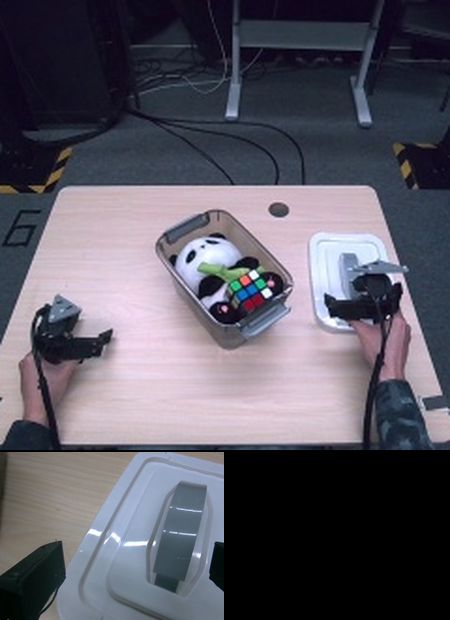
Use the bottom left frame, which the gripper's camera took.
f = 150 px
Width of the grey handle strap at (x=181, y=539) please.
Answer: 2.4 centimeters or so.
